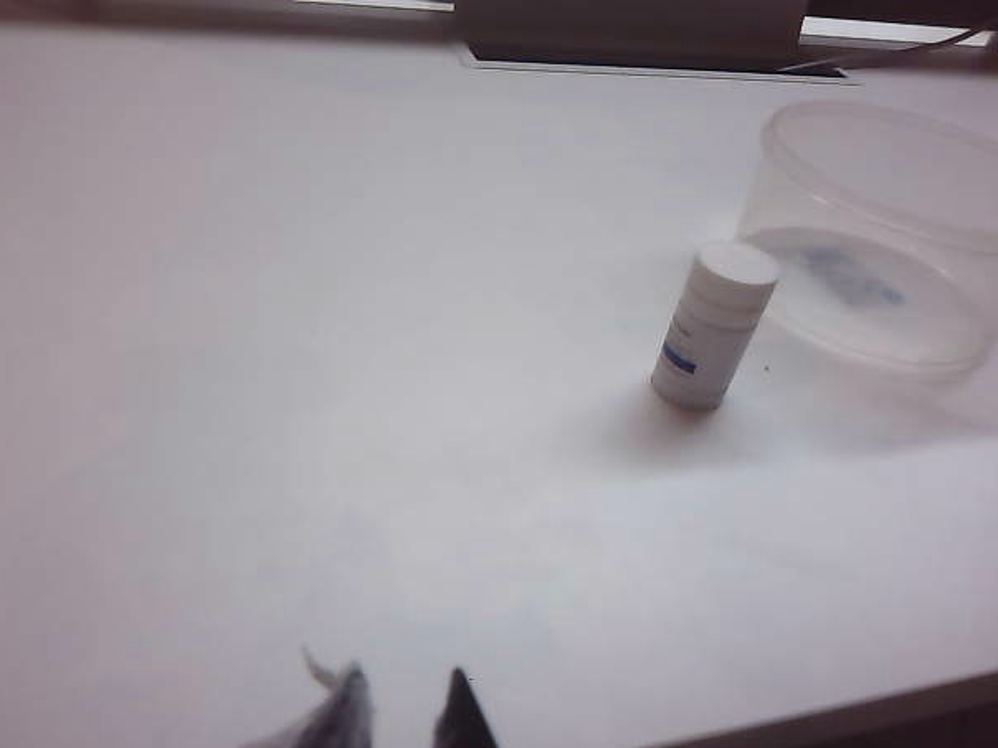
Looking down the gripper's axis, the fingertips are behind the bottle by 20 cm.
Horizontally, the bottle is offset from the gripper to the right.
